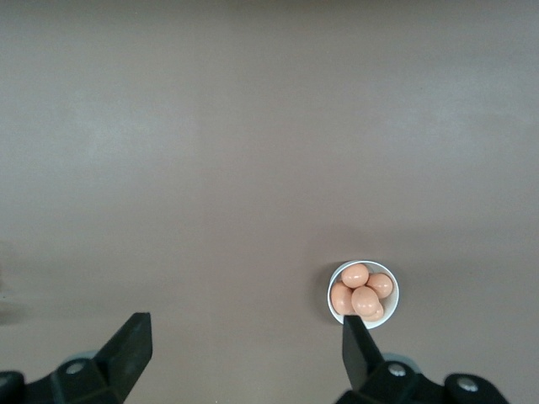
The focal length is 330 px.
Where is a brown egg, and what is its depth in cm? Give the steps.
Position in the image: (379, 282)
Edges: (371, 274), (390, 293)
Size in pixels = sqrt((390 - 371)**2 + (293 - 274)**2) = 27 px
Actual size ~ 4.2 cm
Distance from the camera = focal length * actual size / size in pixels = 330 * 4.2 / 27 = 51.3 cm
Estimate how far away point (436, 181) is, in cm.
55.9
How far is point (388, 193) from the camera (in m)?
0.561
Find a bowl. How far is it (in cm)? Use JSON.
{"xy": [390, 303], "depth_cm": 54.2}
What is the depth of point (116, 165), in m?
0.552
